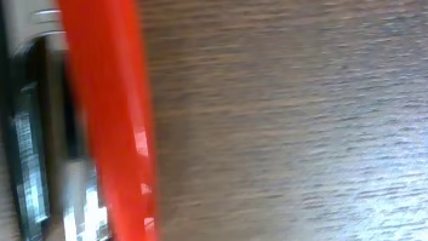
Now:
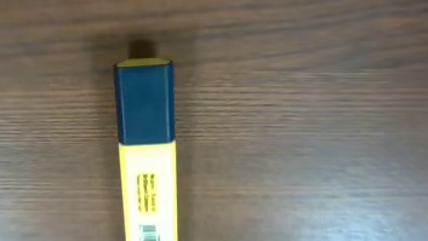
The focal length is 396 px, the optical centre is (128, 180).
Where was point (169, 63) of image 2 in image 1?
out of view
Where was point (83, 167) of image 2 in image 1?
out of view
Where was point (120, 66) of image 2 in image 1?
out of view
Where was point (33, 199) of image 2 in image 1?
out of view
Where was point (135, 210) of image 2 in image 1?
out of view
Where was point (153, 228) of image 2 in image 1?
out of view
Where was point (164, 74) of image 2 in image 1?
out of view
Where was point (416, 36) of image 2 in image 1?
out of view
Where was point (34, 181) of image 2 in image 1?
out of view
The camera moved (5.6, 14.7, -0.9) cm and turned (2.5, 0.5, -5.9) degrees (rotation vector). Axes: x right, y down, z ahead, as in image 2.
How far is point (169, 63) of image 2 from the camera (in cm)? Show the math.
Same point in image 1: out of view, so can't triangulate
Depth by eye ≈ 15.3 cm
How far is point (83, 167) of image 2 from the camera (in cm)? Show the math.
Same point in image 1: out of view, so can't triangulate
Depth by eye ≈ 19.2 cm
